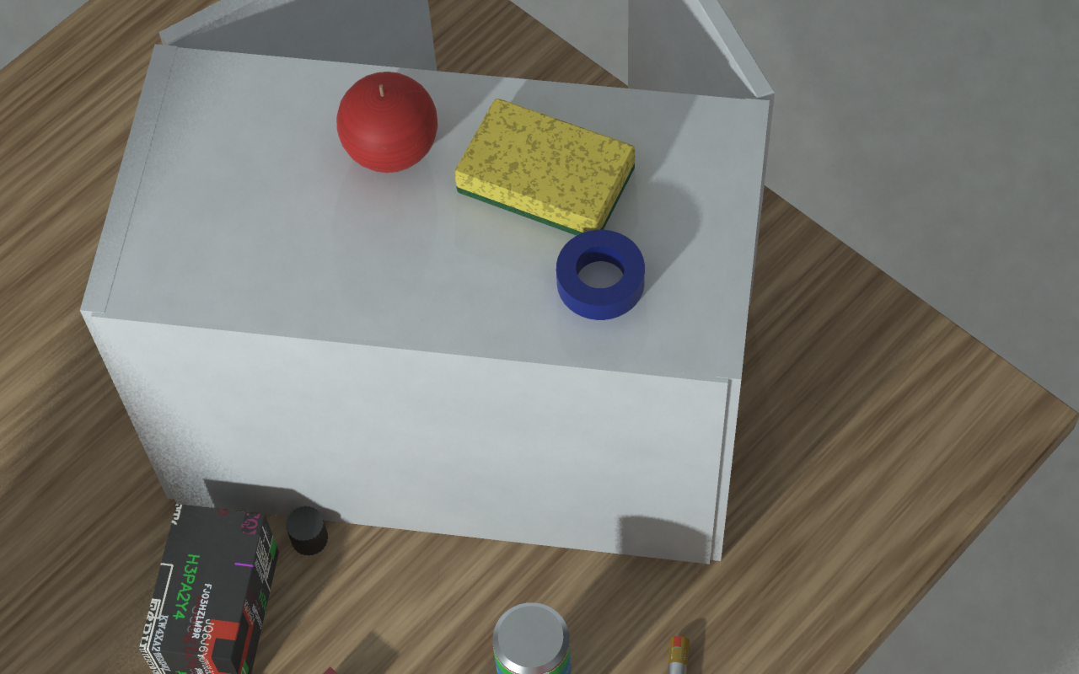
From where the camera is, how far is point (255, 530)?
4.983 feet

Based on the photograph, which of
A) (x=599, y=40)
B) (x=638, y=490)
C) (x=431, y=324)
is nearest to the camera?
(x=431, y=324)

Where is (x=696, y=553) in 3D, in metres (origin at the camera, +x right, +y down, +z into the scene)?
(0.120, 0.165, 1.556)

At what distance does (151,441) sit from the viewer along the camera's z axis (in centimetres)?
151.3

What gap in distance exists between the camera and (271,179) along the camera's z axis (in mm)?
1398

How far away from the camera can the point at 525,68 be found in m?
1.805

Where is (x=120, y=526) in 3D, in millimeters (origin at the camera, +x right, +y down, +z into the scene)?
(-329, 149, 1604)

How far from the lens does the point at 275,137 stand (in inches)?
55.68

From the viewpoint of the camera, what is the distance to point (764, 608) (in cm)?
155.2

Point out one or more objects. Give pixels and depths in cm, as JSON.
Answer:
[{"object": "box", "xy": [210, 592], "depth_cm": 149.6}]

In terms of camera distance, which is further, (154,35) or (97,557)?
(154,35)

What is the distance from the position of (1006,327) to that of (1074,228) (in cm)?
16.3

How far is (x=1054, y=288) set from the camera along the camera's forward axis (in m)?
2.394

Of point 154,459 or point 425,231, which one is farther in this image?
point 154,459

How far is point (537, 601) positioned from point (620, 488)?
0.142 metres

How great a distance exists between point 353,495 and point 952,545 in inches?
18.14

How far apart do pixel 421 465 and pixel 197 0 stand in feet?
1.931

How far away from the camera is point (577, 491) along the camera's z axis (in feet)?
4.880
